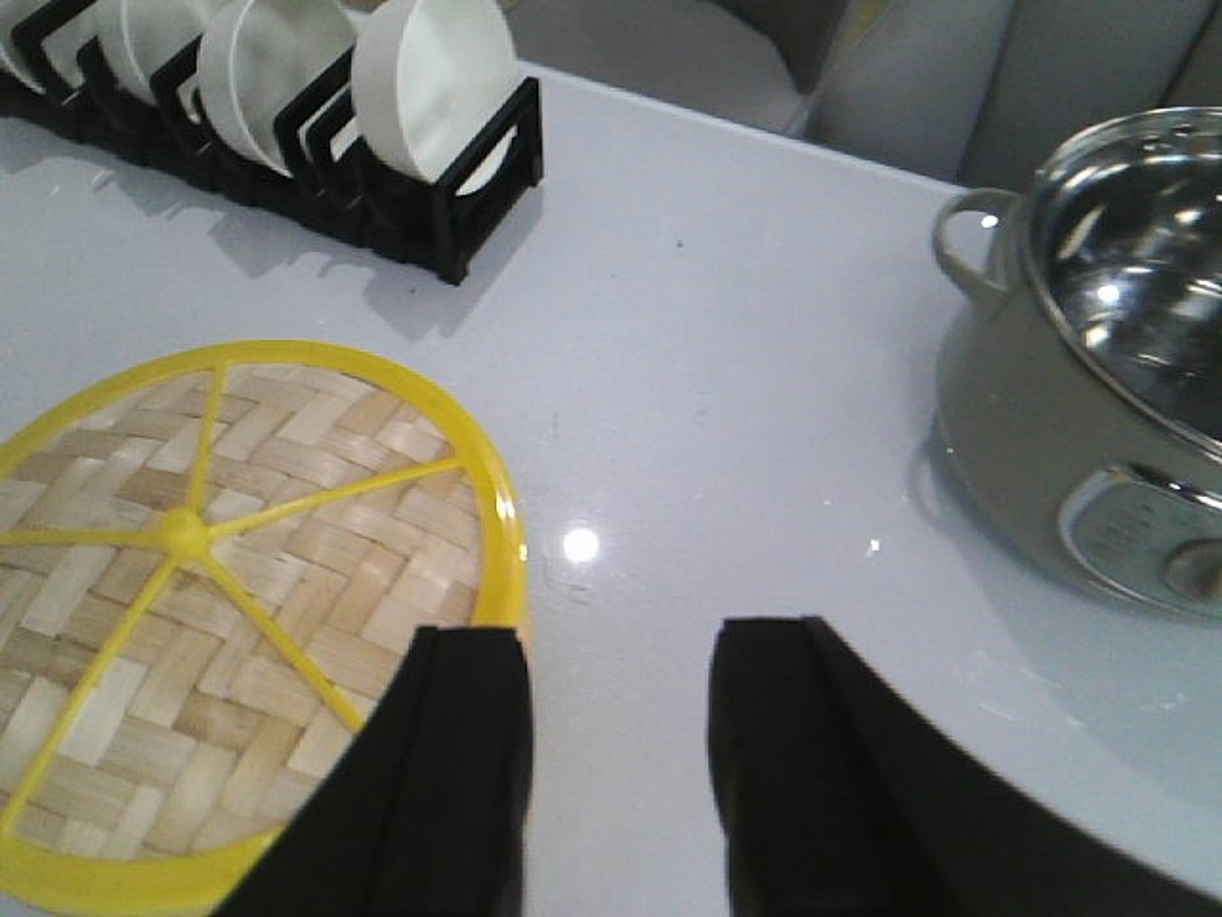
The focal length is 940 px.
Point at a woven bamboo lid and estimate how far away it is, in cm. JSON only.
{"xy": [235, 526], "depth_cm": 32.3}
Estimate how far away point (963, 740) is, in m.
0.449
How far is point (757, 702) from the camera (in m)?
0.100
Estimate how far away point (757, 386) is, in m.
0.570
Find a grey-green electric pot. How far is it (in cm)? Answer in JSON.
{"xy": [1079, 367], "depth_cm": 40.1}
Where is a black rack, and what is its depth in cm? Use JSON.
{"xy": [337, 191], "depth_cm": 62.2}
